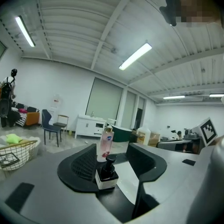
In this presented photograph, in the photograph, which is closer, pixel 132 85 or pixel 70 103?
pixel 70 103

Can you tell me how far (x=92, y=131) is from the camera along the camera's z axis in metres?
2.254

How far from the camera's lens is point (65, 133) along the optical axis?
2099 millimetres

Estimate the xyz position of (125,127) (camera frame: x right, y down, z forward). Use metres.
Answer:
(0.760, 0.834, 3.566)

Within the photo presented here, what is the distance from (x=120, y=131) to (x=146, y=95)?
2.883m

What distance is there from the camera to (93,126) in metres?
2.276

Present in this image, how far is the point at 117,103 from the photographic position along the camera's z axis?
3.350 meters

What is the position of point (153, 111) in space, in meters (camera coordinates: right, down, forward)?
(3.172, -0.015, 4.562)

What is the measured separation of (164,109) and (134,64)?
399.9cm

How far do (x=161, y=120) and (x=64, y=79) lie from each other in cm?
619.5

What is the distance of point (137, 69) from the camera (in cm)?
219.7

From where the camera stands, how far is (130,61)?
1.551 meters

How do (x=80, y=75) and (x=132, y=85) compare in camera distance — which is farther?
(x=132, y=85)

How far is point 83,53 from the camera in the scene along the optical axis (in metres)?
1.775

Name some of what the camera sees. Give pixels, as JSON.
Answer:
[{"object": "small bottle", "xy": [105, 173]}]

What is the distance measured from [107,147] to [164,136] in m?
5.175

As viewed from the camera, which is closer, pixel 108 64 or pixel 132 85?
pixel 108 64

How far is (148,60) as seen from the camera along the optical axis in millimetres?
1620
